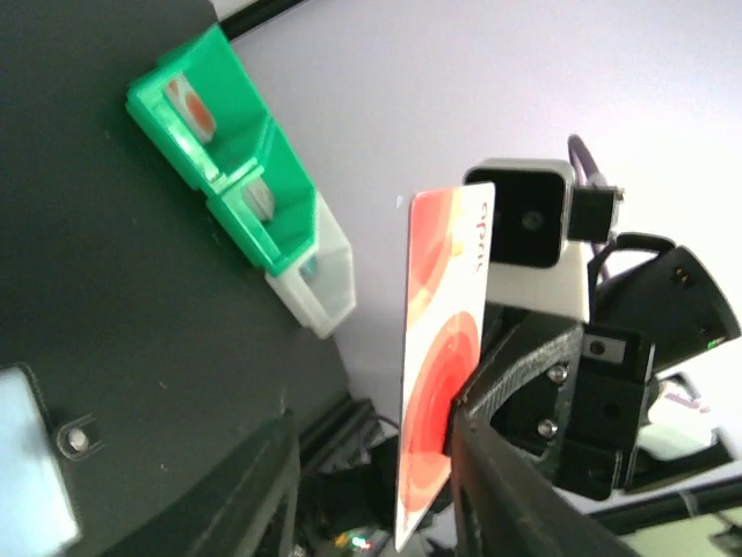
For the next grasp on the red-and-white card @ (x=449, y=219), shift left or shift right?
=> Right
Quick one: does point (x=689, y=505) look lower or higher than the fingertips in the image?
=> Lower
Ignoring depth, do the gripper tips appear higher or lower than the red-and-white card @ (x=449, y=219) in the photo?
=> Lower
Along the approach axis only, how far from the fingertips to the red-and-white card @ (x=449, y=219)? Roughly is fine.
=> 0.03 metres
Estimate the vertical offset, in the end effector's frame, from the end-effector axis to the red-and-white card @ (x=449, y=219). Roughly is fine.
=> Up: 0.04 metres
